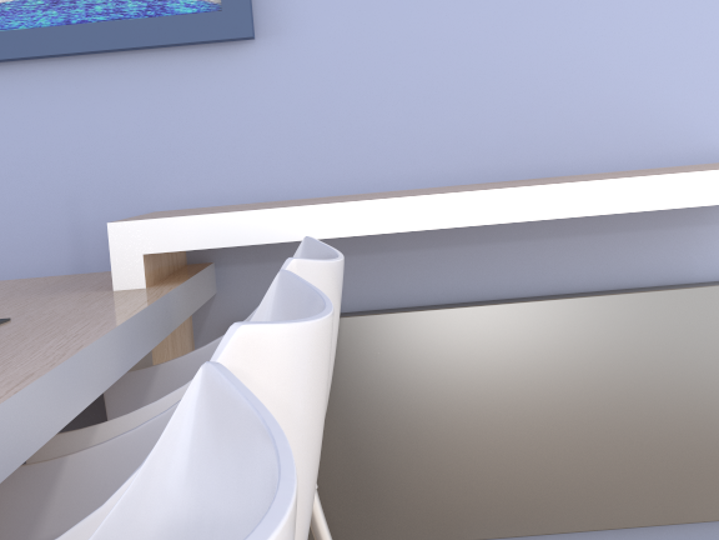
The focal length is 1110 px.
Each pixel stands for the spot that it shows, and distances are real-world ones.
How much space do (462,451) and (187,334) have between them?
2.09 ft

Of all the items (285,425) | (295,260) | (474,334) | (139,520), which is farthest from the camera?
(474,334)

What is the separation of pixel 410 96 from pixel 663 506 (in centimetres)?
103

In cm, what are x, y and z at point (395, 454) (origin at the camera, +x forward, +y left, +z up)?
(239, -8, -39)

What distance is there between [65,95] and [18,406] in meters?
1.48

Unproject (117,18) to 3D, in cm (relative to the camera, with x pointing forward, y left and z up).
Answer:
(232, 51, 53)

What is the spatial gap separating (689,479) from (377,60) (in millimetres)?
1114

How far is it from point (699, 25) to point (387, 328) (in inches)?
37.0

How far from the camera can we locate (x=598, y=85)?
2.39 meters

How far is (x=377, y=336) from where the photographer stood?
237cm

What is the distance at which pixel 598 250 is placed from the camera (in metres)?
2.43

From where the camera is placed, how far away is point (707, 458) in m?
2.39

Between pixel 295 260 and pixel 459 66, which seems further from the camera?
pixel 459 66

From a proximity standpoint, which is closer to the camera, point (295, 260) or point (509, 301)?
point (295, 260)

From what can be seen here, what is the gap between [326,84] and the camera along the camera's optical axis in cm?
239

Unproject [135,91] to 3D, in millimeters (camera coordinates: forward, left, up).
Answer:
(2398, 491, 390)

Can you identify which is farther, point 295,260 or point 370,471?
point 370,471

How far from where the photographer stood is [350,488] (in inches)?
94.4

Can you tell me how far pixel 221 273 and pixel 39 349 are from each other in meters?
1.11

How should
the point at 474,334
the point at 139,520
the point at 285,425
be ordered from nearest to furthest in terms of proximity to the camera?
the point at 139,520, the point at 285,425, the point at 474,334

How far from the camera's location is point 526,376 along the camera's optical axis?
7.79ft

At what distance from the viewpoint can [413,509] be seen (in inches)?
94.6

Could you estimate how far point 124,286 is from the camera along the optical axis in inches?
77.8
